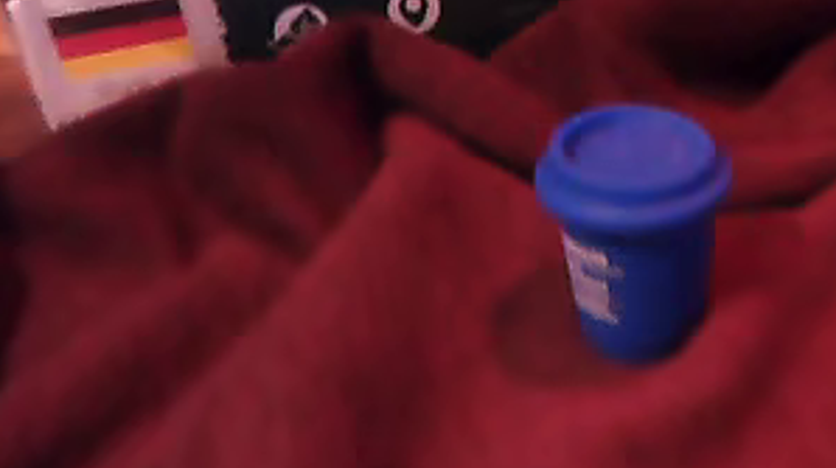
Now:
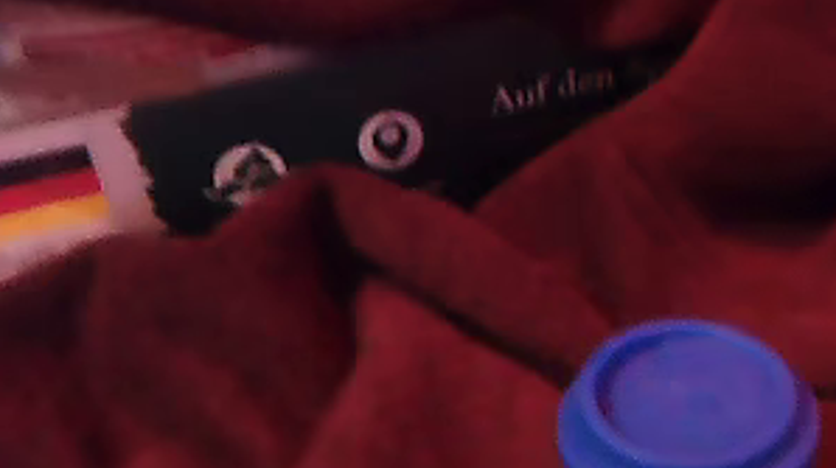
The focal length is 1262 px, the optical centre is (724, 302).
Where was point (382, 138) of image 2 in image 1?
[407, 6]
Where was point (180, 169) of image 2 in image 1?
[249, 17]
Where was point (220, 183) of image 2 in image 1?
[279, 36]
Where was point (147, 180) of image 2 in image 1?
[222, 29]
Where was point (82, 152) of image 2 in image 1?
[174, 1]
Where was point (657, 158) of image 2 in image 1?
[627, 21]
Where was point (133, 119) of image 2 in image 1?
out of view
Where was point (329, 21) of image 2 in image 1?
out of view
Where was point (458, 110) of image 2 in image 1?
out of view
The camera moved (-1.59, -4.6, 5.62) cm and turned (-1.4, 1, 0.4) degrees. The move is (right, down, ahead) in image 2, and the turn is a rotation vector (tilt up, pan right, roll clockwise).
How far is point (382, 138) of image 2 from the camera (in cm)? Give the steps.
In image 1: (407, 6)
Lens distortion: small
Corrected for the turn = (407, 6) rotated by (1.4, -1, -0.4) degrees = (379, -26)
Disparity in y = -26 − 138 = -164 px
Pixels from centre = -26 − 302 = -328 px
Depth = (focal length × move down − pixels from centre × move ahead) / disparity = (1262 × (-4.6) − (-328) × 5.62) / (-164) = (-5805.2 − (-1843.36)) / (-164) = -3961.84 / (-164) = 24.2 cm
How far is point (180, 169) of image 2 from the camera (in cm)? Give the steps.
In image 1: (249, 17)
Lens distortion: small
Corrected for the turn = (249, 17) rotated by (1.4, -1, -0.4) degrees = (219, -14)
Disparity in y = -14 − 169 = -183 px
Pixels from centre = -14 − 302 = -316 px
Depth = (focal length × move down − pixels from centre × move ahead) / disparity = (1262 × (-4.6) − (-316) × 5.62) / (-183) = (-5805.2 − (-1775.92)) / (-183) = -4029.28 / (-183) = 22.0 cm
